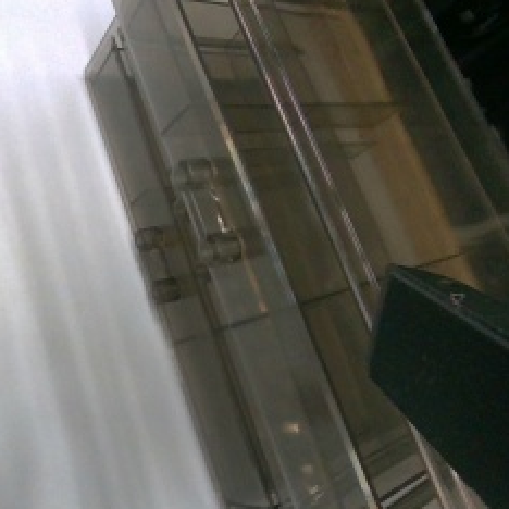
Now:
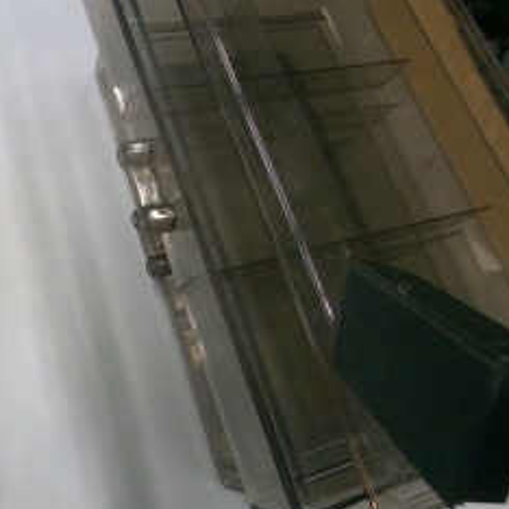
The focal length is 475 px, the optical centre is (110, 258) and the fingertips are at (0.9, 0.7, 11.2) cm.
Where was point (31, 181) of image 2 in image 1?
[18, 190]
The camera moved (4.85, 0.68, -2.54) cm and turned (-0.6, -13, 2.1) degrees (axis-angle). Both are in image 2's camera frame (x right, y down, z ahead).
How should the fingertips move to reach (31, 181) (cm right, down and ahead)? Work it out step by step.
Match in image 1: (18, 190)
Lens distortion: small
With the camera's turn undone = (18, 190) rotated by (0.6, 13, -2.1) degrees = (124, 188)
Disparity in x = 124 - 31 = 93 px
Pixels from centre = 124 - 110 = 14 px
Depth = (focal length × move right - pixels from centre × move ahead) / disparity = (475 × 4.85 - 14 × (-2.54)) / 93 = (2303.75 - (-35.56)) / 93 = 2339.31 / 93 = 25.2 cm
Right of the camera = (x - centre x) × depth / focal length = (31 - 110) × 25.2 / 475 = -4.2 cm
Down from the camera = (y - centre y) × depth / focal length = (181 - 258) × 25.2 / 475 = -4.1 cm
From the fingertips = (right, down, depth) - fingertips = (-4.2, -4.1, 25.2) - (0.9, 0.7, 11.2) = (-5.1, -4.8, 14.0) cm
If I closed now, would that point be between the fingertips? no
